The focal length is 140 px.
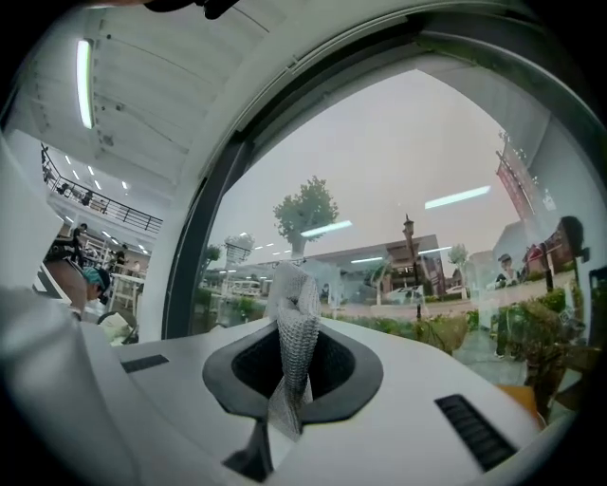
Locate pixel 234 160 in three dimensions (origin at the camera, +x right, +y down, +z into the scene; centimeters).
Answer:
(-55.6, -67.2, 102.3)

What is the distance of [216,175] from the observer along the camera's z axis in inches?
35.11

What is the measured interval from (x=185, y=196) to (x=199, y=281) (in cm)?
138.6

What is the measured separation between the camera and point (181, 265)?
640mm

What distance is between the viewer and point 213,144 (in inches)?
46.81

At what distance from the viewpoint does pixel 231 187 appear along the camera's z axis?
3.091 ft

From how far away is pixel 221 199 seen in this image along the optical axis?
0.896 metres

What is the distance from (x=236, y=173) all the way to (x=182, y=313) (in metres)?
1.041

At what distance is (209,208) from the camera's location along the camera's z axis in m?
0.819

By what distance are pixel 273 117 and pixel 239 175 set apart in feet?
1.838

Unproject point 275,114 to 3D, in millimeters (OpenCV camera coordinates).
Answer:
(-215, -1031, 916)

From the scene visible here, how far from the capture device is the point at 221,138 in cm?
111.2

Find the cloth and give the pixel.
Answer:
(295, 323)

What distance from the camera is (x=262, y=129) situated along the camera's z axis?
1.045 m

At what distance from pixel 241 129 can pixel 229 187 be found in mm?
643
